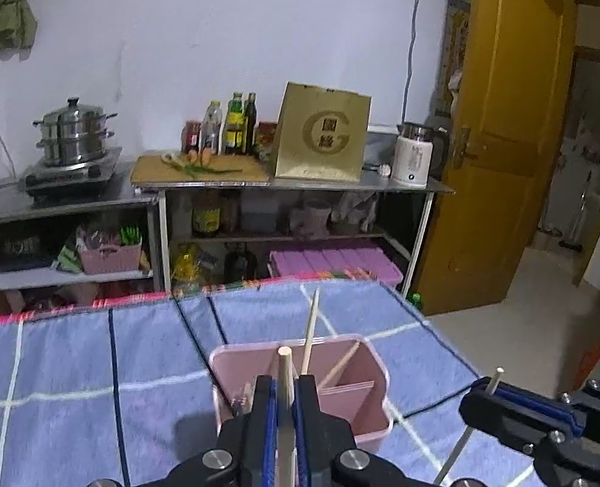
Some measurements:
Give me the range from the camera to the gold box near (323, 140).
Close to 1.192m.

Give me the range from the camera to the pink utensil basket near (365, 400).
Close to 0.319m.

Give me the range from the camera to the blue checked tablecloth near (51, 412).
Close to 0.342m.

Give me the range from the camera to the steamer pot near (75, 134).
Close to 1.030m.

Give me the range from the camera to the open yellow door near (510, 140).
Close to 1.524m.

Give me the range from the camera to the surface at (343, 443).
Close to 0.085m.

